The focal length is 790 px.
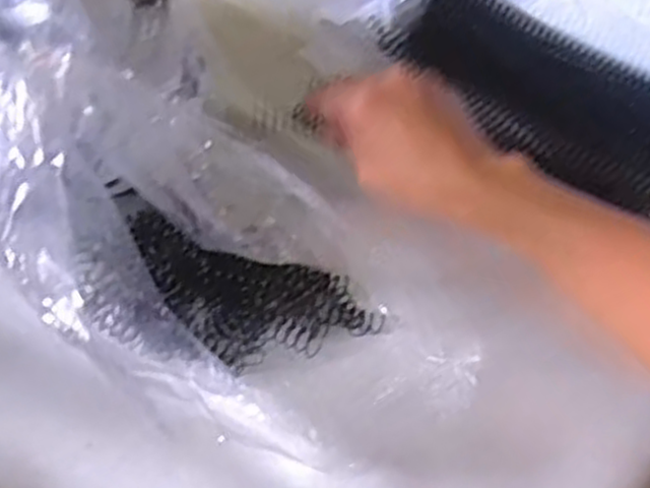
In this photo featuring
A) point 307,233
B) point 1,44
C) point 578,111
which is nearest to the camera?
point 1,44

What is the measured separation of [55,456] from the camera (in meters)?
0.40

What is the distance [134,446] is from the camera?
15.91 inches

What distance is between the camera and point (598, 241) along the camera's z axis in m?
0.36

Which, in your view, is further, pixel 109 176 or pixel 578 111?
pixel 578 111

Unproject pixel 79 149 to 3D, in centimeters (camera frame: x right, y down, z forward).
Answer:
(-12.3, -4.6, 42.6)

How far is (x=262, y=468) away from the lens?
39.3 centimetres

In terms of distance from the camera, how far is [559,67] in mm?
568

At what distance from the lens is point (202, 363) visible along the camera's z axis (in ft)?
1.40

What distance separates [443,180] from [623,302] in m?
0.12

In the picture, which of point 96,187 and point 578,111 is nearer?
point 96,187

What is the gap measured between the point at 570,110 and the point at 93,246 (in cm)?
33.0

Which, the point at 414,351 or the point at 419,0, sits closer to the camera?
the point at 414,351

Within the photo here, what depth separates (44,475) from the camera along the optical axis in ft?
1.29

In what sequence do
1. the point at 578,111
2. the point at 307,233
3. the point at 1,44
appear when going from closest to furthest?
the point at 1,44
the point at 307,233
the point at 578,111

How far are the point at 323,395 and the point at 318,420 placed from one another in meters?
0.01

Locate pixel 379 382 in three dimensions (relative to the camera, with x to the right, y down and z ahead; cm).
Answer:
(3.0, 7.6, 42.7)

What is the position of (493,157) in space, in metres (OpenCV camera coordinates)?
(0.089, -0.045, 0.415)

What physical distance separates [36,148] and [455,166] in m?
0.21

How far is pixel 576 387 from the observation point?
15.93 inches

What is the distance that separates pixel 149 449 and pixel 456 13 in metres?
0.39

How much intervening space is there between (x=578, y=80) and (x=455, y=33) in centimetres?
9.9

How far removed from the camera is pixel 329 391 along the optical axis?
42.4cm
